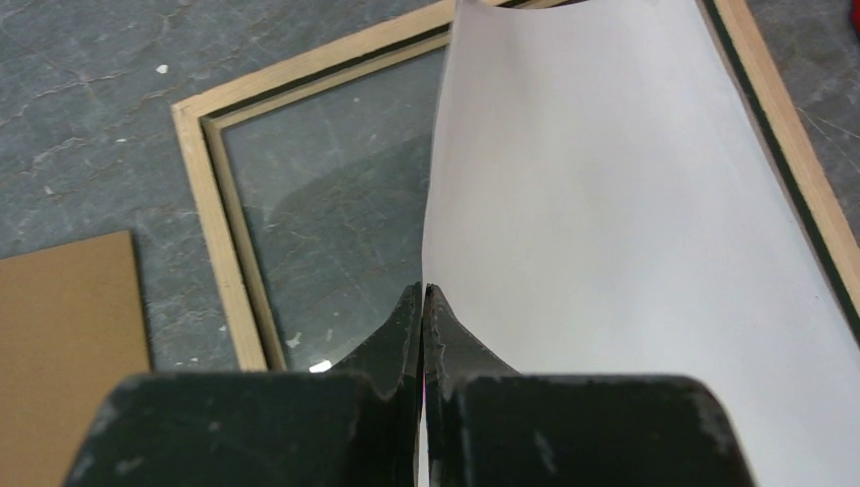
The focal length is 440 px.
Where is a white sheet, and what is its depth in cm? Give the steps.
Location: (619, 258)
Endpoints: (424, 243), (806, 243)
Apparent size = 806 − 424 = 382 px
Physical size ≈ 21.3 cm
Depth = focal length × physical size ÷ apparent size = 440 × 21.3 ÷ 382 = 24.5 cm
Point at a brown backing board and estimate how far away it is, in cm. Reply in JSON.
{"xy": [73, 334], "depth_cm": 27.7}
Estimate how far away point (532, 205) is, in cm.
25.7
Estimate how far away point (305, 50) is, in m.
0.28
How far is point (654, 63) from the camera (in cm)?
25.7
